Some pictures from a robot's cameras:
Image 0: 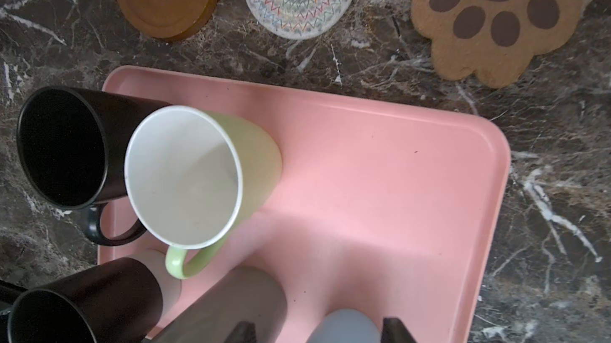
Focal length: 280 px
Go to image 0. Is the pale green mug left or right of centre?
left

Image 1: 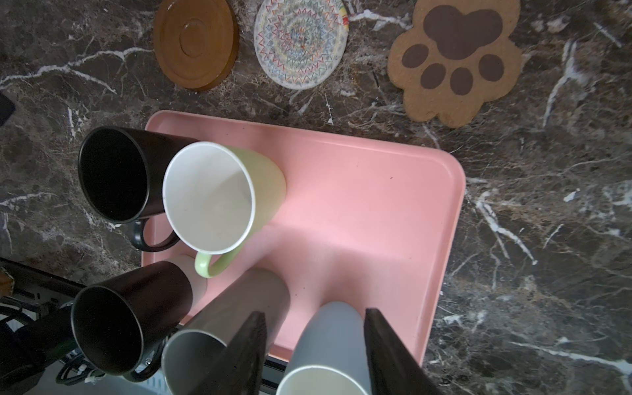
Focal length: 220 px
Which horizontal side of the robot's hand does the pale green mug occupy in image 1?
left

